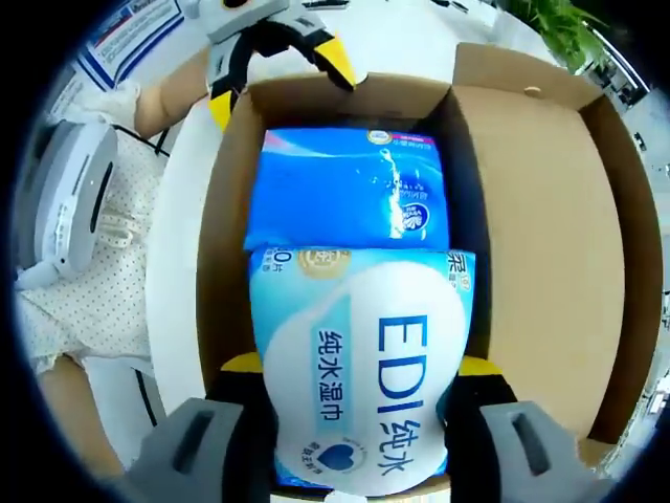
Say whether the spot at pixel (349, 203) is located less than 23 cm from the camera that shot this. Yes
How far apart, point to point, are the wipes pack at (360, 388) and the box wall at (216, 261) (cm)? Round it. 10 cm
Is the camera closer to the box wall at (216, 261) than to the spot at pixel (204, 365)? No
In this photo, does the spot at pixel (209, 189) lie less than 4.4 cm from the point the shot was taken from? No
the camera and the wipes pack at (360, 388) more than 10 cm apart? No
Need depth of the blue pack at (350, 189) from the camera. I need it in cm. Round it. 13 cm
